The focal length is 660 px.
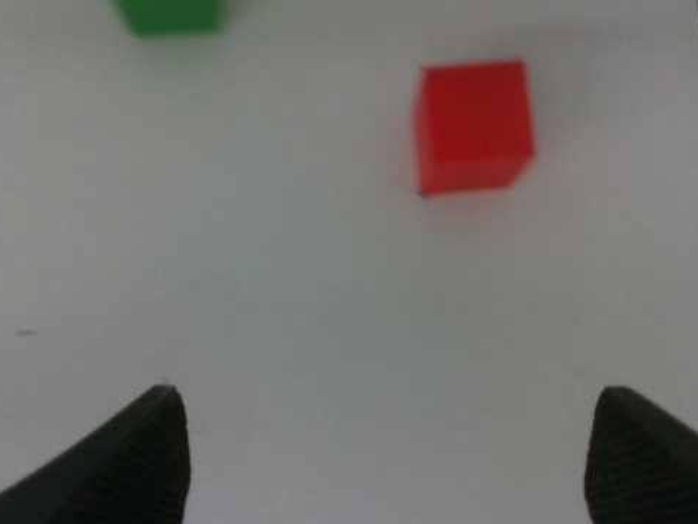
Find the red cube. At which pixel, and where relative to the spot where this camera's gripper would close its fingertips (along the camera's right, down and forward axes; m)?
(471,127), offset (0.050, -0.094, 0.187)

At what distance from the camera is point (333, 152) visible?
14.08 inches

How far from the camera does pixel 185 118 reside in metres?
0.36

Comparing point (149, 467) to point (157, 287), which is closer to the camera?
point (149, 467)

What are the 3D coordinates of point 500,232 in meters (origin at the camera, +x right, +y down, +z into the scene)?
(0.081, -0.016, 0.352)

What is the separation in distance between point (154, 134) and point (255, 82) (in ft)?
0.20

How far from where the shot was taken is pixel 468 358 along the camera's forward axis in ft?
1.12

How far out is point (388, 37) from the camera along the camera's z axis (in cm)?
37.1

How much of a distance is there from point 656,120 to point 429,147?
0.14 meters

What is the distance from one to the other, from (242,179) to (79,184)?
3.39 inches

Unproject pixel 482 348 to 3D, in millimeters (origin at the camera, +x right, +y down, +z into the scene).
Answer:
(69, 45, 343)

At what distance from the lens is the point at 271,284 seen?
13.59 inches

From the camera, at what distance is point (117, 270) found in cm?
34.5

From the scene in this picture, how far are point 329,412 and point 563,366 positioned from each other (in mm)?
124

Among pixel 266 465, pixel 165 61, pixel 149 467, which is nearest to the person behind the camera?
pixel 149 467

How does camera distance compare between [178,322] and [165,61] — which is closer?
[178,322]

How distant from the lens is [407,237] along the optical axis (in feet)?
1.15

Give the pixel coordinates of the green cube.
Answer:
(170, 15)

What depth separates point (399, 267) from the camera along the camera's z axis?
34.8 cm
